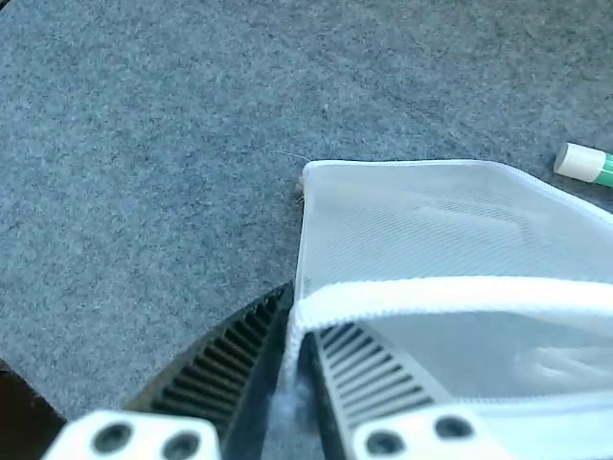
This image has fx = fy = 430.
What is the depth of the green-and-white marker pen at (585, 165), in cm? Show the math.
True size ≈ 2.0 cm
Edge pixels: (582, 180), (590, 147)
Size in pixels = √((590 − 582)² + (180 − 147)²) = 34 px
Distance = focal length × true size / size in pixels = 430 × 2.0 / 34 = 25.3 cm
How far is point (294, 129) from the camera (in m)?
0.316
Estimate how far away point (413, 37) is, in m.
0.324
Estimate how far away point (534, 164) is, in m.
0.288
